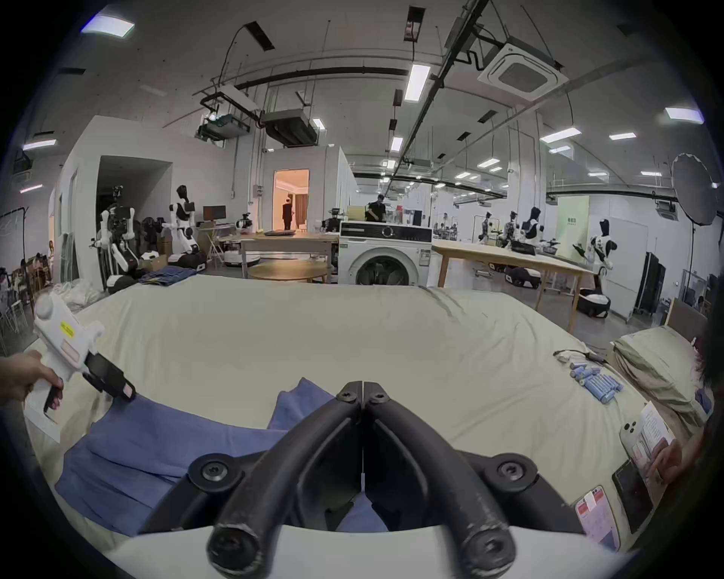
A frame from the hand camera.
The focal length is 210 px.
**Which of these two is further from the camera: the surface at (187, 227), the surface at (516, 237)?**
The surface at (516, 237), I'd say.

**Depth to the surface at (200, 311), please. Give it in centimeters.**
That's 57.3cm.

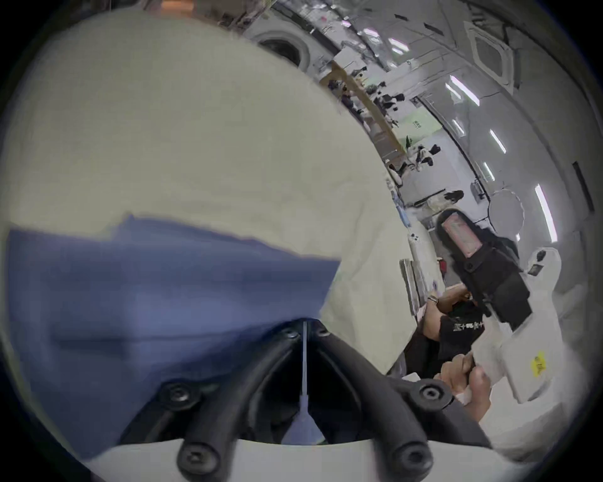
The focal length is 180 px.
**Which of these two is further from the camera: the surface at (420, 114), the surface at (151, 242)?**
The surface at (420, 114), I'd say.

**Depth to the surface at (366, 150), please. Give it in centimeters.**
That's 66.1cm.

